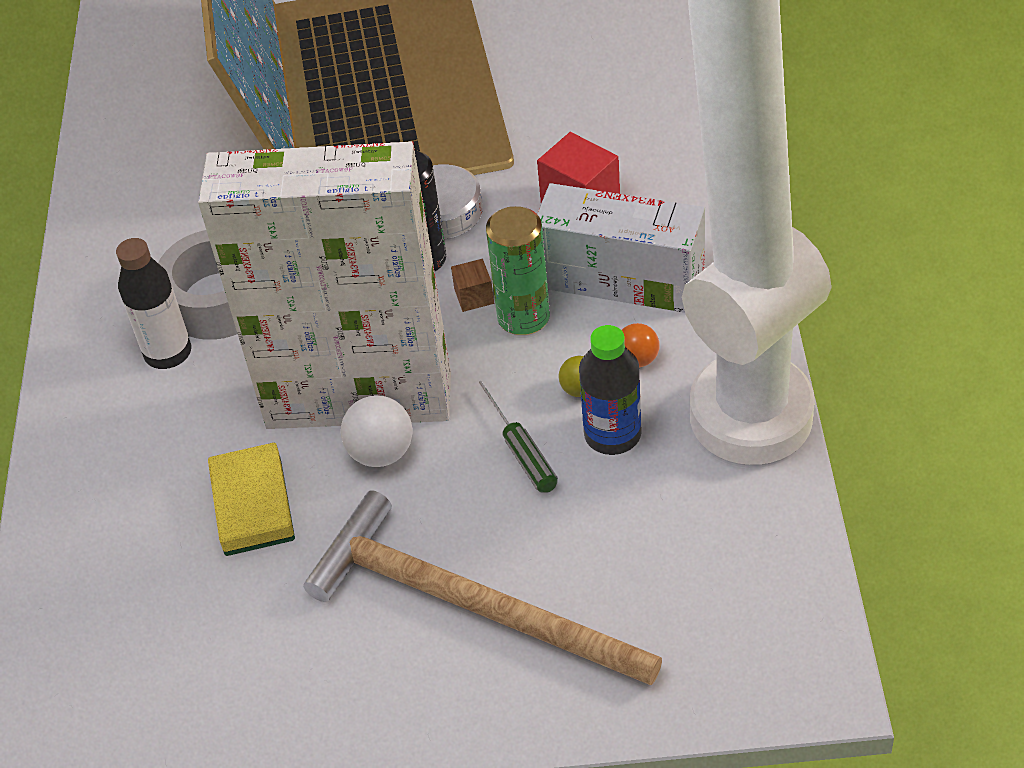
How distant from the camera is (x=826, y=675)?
1454mm

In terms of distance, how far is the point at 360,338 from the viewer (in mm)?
1570

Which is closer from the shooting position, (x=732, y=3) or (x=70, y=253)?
(x=732, y=3)

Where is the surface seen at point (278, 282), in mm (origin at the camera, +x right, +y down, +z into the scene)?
(-204, -89, 1514)

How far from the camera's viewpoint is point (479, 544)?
156.7 centimetres

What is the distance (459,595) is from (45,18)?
6.700 feet

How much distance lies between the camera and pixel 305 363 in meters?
1.597

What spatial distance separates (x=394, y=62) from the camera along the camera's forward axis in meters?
1.991

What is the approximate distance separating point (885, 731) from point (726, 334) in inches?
13.96

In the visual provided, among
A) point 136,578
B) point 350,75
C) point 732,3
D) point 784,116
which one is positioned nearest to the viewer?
point 732,3

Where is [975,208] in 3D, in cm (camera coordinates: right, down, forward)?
(71.7, -27.1, 268.3)

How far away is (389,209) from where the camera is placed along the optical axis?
4.741ft

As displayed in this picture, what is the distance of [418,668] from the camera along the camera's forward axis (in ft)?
4.885

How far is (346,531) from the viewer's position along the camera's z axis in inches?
61.22

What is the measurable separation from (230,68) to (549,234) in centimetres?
36.6

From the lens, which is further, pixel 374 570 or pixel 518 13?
pixel 518 13

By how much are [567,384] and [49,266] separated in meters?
0.591

